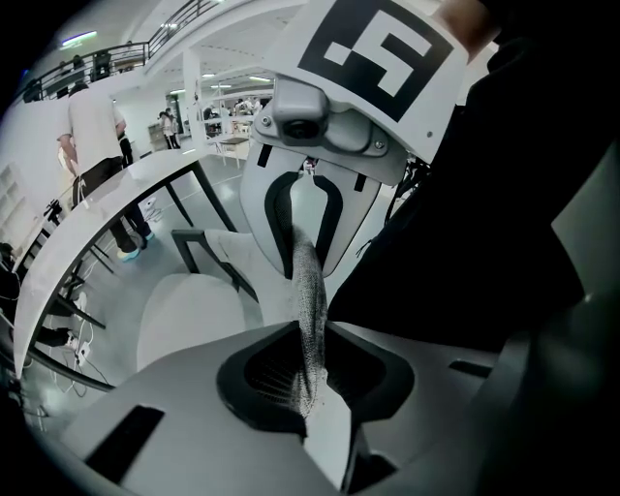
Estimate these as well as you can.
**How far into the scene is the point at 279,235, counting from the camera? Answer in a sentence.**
The range from the camera to the point at 279,235 is 122 millimeters.

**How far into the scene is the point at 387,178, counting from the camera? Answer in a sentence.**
The range from the camera to the point at 387,178 is 99 millimeters.

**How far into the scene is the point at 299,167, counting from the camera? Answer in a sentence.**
The range from the camera to the point at 299,167 is 101 millimeters.

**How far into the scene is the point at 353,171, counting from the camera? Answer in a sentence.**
The range from the camera to the point at 353,171 is 101 millimeters.

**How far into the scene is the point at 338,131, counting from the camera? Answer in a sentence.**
The range from the camera to the point at 338,131 is 83 millimeters.

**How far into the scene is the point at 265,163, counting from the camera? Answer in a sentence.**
The range from the camera to the point at 265,163 is 100 millimeters.

